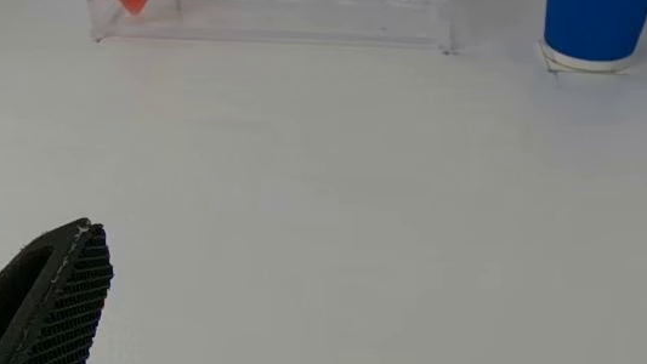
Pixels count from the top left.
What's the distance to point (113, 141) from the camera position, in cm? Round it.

42 cm

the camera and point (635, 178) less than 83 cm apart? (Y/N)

Y

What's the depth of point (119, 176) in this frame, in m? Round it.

0.40 m

